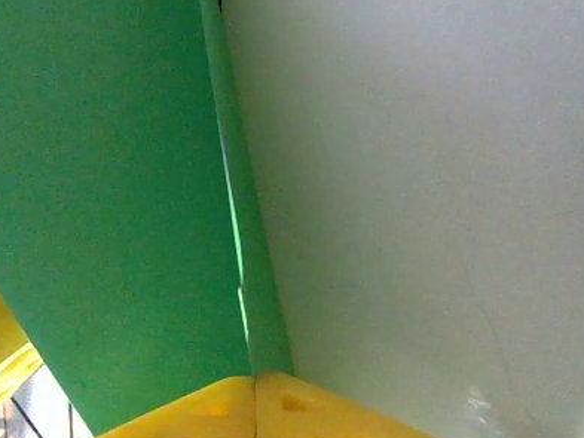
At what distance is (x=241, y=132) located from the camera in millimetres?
124

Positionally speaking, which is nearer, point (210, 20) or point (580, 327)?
point (580, 327)

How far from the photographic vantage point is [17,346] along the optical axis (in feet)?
0.375

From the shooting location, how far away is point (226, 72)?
0.392 feet

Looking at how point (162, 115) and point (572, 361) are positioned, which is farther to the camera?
point (162, 115)

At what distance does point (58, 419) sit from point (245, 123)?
188 millimetres

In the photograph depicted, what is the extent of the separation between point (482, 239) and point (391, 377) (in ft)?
0.108

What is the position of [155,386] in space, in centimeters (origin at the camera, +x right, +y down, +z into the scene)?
(-2.7, 3.3, 11.6)

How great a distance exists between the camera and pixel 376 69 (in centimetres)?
10.2

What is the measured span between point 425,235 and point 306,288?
3.2 centimetres

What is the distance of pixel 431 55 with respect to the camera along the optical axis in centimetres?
9.4

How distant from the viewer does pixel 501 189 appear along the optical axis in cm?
8.9

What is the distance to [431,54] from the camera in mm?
94

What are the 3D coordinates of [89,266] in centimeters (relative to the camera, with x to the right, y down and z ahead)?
(-3.9, 0.9, 11.2)

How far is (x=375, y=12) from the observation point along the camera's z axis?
10.1 centimetres

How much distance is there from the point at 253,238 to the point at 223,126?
0.076ft

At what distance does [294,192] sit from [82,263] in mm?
45

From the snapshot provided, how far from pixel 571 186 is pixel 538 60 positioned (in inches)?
0.70

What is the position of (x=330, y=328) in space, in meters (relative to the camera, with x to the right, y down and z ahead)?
(0.008, 0.022, 0.120)

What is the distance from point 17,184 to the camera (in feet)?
0.355

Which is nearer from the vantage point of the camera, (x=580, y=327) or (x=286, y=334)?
(x=580, y=327)
